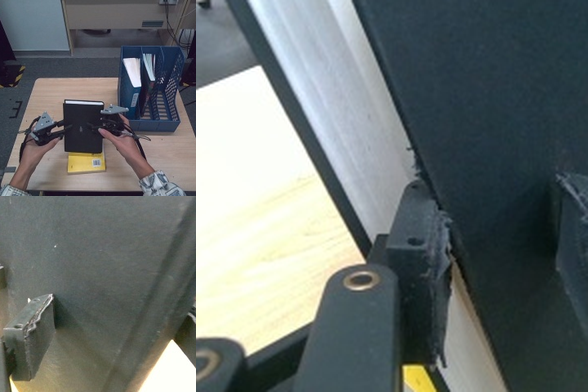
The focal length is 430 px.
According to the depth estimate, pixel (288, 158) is 359 millimeters from the camera.
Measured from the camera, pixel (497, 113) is 91 millimeters away.
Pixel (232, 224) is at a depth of 314 millimeters.
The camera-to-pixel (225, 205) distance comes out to 329 millimeters.
